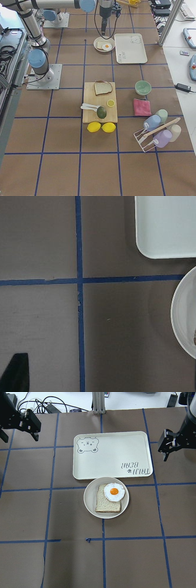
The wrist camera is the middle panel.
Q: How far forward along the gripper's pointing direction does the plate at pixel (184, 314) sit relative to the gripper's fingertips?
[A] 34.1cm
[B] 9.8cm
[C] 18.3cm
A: [A]
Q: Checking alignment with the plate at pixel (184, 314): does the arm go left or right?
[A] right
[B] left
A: [A]
